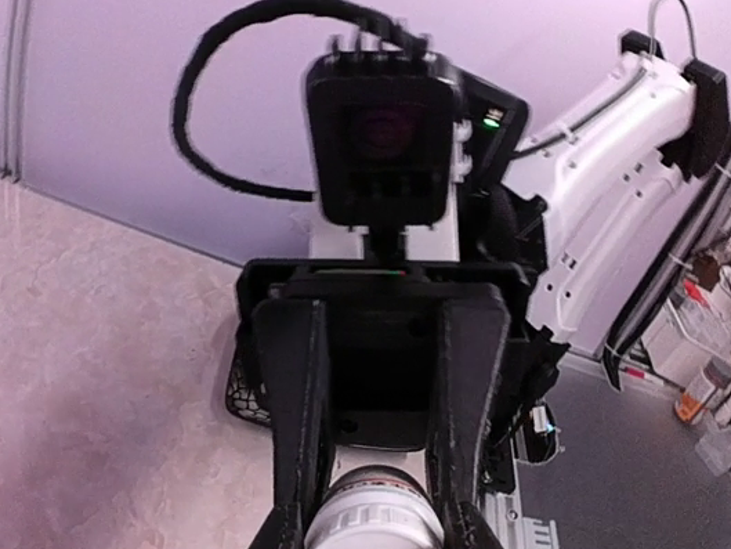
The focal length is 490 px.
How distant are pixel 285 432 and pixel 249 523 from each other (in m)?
0.28

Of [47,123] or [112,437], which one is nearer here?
[112,437]

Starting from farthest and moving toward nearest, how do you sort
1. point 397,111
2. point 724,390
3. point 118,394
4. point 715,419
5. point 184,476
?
point 715,419
point 724,390
point 118,394
point 184,476
point 397,111

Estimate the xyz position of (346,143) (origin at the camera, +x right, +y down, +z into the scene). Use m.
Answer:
(-0.005, -0.031, 0.113)

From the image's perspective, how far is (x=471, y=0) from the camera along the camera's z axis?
1.643 feet

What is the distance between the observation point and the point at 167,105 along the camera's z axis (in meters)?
0.60

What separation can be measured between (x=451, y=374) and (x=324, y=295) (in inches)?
1.82

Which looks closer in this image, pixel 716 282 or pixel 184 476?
pixel 184 476

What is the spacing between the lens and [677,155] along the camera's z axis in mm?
341

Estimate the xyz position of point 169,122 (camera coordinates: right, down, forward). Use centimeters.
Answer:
(-27.0, -21.0, 61.6)

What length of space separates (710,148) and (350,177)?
1.205 ft

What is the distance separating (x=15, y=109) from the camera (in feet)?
1.98

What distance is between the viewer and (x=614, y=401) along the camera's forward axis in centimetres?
63.2

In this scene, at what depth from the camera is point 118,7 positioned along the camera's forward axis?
536 millimetres

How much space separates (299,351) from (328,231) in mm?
54

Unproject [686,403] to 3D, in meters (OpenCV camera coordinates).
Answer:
(0.505, 0.200, 0.636)

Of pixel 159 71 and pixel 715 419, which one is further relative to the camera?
pixel 715 419

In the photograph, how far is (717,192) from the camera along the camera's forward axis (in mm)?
539

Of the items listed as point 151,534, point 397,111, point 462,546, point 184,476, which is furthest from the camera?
point 184,476

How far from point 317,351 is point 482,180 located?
0.15m

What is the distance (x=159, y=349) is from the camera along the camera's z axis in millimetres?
457

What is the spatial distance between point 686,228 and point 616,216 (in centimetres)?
32.6

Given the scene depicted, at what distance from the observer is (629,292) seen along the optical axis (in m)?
0.66
